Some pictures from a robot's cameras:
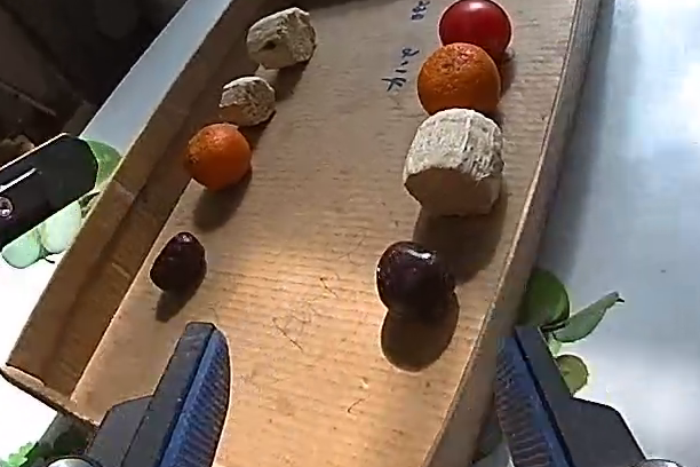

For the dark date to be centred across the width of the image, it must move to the right.
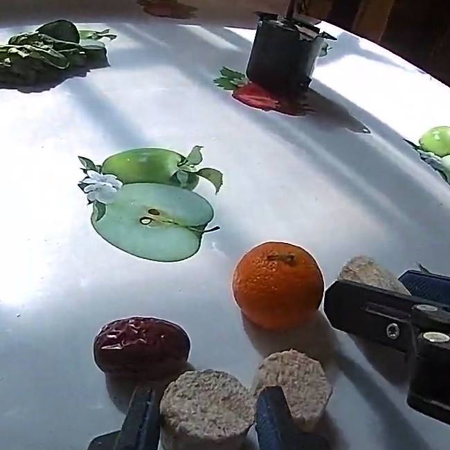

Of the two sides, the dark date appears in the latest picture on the left.
